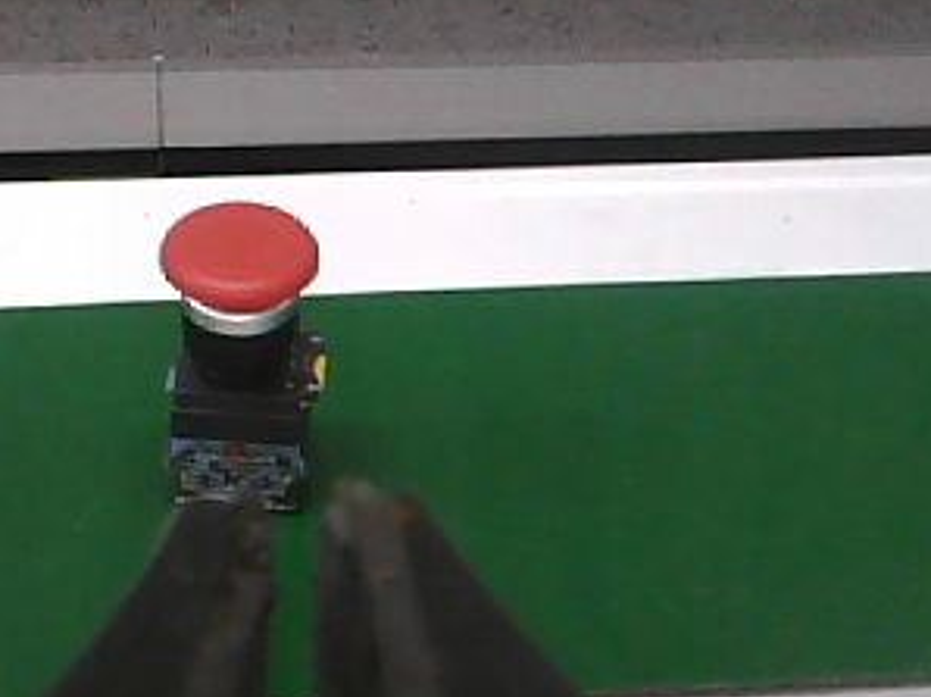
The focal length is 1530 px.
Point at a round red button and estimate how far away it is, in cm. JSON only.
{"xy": [235, 257], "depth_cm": 35.8}
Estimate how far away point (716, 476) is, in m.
0.402
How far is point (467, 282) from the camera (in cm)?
57.5
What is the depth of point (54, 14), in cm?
58.3
